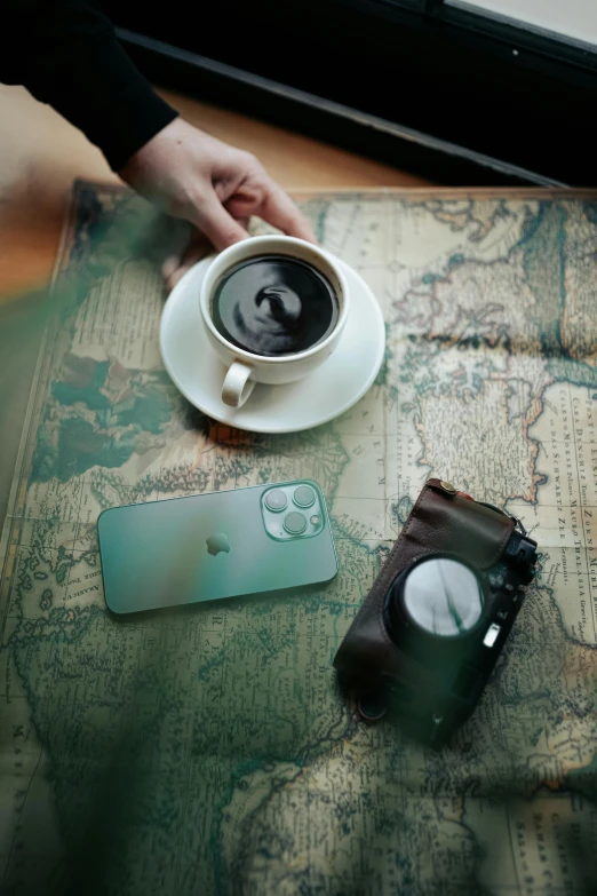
[request] I'm curious how wide the white coffee cup at (265, 364) is. Tell me briefly.
[reply] The real width of the white coffee cup at (265, 364) is roughly 3.5in.
[request] Planning a pinch grasp on the white saucer at (272, 398): how wide is it? Tell me briefly.
[reply] Measured across, the white saucer at (272, 398) comes to 5.5in.
[request] Need to know how long the smartphone at (216, 546) is before moving on. Tell me briefly.
[reply] The length of the smartphone at (216, 546) is about 5.7in.
[request] What's the grasp width for the smartphone at (216, 546)? Tell me briefly.
[reply] The estimated width of the smartphone at (216, 546) is 2.6in.
[request] For my lab report, what is the width of the camera lens at (443, 596)? Tell me briefly.
[reply] The real width of the camera lens at (443, 596) is roughly 1.9in.
[request] how long the brown leather case at (414, 541) in real life
Tell me briefly.
[reply] The estimate for the length of the brown leather case at (414, 541) is 5.1in.
